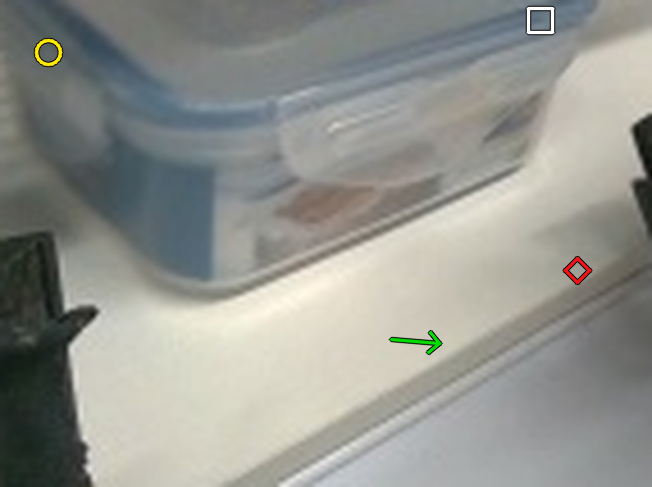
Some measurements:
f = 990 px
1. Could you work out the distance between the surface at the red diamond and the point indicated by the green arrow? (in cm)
4.4
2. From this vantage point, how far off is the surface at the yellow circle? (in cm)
19.2
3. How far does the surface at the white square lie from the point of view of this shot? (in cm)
21.5
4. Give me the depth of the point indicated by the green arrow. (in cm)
20.6
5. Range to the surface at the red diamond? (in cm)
22.9
